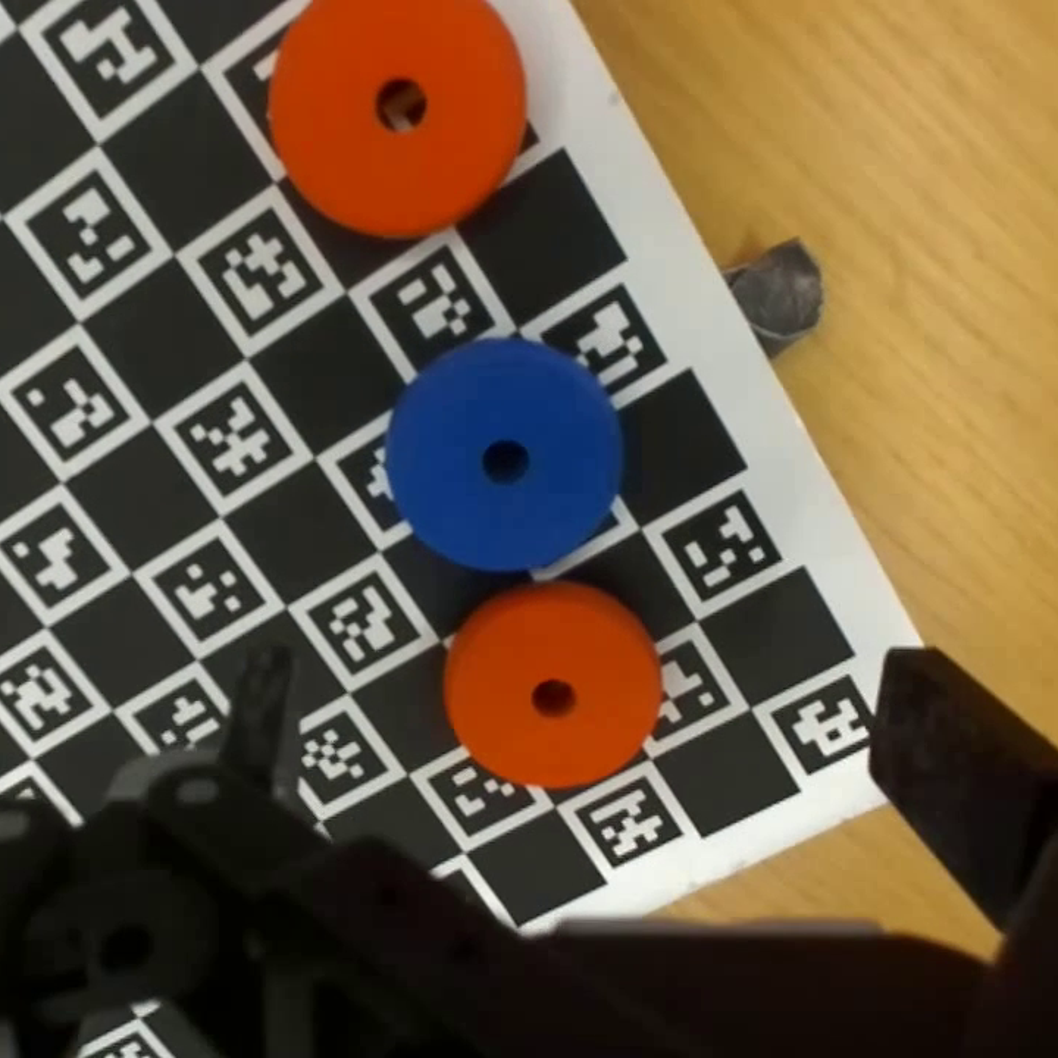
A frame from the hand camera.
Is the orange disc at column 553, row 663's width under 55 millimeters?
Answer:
yes
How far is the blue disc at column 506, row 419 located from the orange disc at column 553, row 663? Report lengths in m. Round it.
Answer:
0.04 meters
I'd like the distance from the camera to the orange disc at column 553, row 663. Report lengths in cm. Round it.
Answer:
18 centimeters
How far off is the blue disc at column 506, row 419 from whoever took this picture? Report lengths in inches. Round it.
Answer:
7 inches
